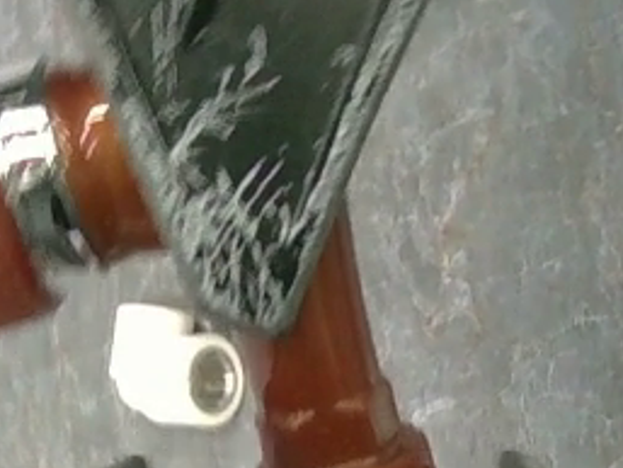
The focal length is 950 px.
the surface at (161, 442) depth - 428 mm
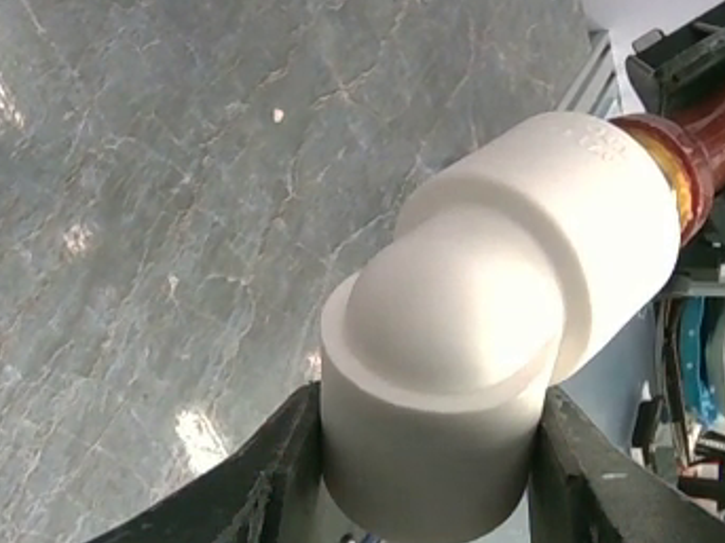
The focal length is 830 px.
the surface at (83, 277) depth - 292 mm
